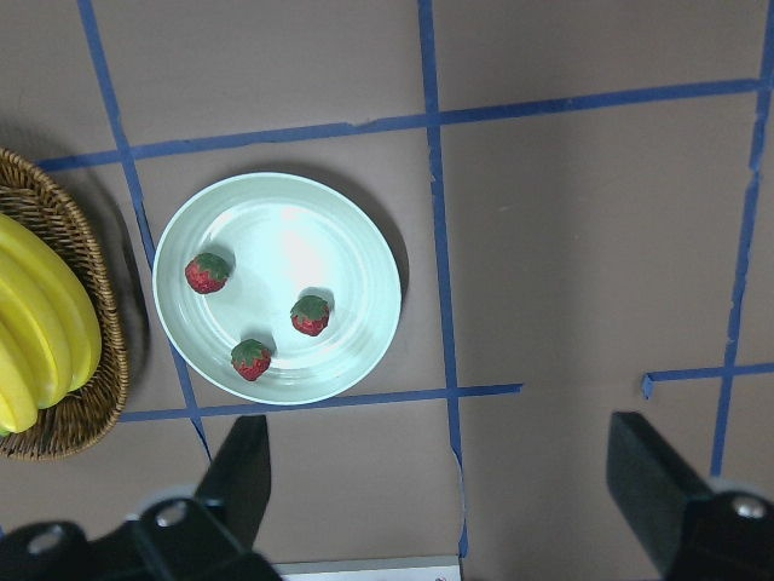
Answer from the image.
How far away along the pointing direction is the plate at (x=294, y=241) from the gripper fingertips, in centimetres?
Roughly 29.9cm
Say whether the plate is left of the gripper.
Yes
